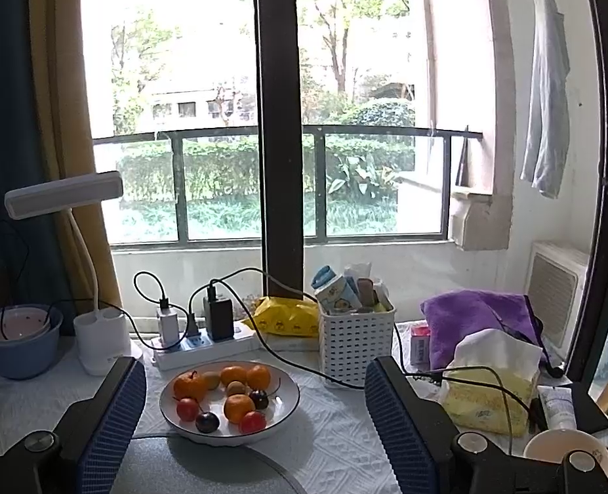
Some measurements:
What is the distance between the camera and the fruits near (240, 409) in inches?
17.6

What is the distance between the camera and the white plate near (284, 407) in inches?
18.7

What is the distance between the camera and the white desk lamp near (94, 331) in inches?
22.4

What is the distance between the camera and the white power strip near (205, 348) in inches?
24.0

What is the distance between the camera and the blue bowl near (18, 348) in inches?
18.1

What is the distance between the camera and the tabletop near (366, 489) in inches?
14.1

Which is closer: the yellow tissue pack near (481, 411), the point at (348, 283)?
yellow tissue pack near (481, 411)

What is the Euclidean distance between the white plate near (284, 407) and the yellow tissue pack near (481, 411) in inches?
9.7

